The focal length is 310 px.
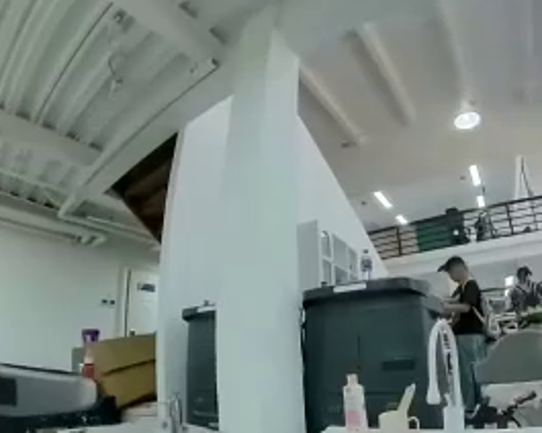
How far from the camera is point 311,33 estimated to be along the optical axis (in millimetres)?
1591

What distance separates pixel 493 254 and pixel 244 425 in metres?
5.575

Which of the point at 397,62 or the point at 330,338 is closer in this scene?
the point at 330,338

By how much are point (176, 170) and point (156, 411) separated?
1.472 metres

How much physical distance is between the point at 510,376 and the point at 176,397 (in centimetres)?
156.5

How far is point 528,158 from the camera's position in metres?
4.780

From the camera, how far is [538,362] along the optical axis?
1027mm

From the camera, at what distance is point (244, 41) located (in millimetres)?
1710

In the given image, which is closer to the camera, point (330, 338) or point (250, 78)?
point (330, 338)

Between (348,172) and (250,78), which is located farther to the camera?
(348,172)

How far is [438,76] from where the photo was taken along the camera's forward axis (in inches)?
213.10

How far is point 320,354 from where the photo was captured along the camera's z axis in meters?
1.103

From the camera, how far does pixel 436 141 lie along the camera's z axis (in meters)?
5.945

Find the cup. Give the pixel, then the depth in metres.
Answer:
(389, 419), 0.678 metres

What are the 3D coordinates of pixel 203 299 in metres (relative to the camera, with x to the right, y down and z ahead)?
(-0.423, 0.487, 1.894)

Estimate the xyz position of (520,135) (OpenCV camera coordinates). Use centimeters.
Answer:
(472.3, -190.5, 491.3)

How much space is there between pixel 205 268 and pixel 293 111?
1.074m

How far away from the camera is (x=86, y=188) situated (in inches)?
120.31
